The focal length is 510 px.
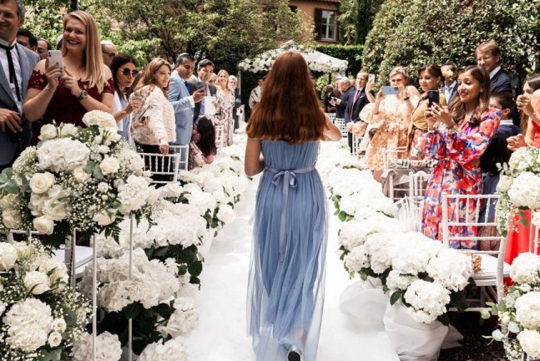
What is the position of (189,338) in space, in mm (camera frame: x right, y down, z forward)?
(-547, 1076, 3515)

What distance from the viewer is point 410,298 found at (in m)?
3.14

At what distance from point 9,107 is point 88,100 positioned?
1.72ft

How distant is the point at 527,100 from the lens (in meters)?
3.59

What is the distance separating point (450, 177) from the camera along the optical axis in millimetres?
3928

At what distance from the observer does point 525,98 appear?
11.8 feet

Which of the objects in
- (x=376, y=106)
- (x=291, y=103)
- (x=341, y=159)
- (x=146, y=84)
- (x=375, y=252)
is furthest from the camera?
(x=341, y=159)

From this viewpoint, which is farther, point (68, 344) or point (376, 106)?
point (376, 106)

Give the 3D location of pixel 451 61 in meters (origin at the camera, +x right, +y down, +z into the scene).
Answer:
(3.01, -1.98, 8.33)

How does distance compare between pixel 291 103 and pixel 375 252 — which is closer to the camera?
pixel 291 103

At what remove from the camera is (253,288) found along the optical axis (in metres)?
3.25

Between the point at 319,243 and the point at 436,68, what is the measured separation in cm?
372

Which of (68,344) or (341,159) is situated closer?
(68,344)

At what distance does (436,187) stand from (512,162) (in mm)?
1224

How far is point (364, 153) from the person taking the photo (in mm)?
8853

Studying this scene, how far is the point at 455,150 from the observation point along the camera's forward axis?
390 cm

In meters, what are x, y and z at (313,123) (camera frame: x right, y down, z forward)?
(0.25, -0.33, 2.94)

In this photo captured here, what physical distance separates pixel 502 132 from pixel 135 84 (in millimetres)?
4407

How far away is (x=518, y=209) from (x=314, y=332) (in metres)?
1.37

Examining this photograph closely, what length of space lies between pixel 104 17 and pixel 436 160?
14200mm

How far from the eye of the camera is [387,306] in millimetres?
3783

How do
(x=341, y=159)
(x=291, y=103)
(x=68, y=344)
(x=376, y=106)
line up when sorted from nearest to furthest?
(x=68, y=344) < (x=291, y=103) < (x=376, y=106) < (x=341, y=159)

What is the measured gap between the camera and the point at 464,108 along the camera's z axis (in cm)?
407
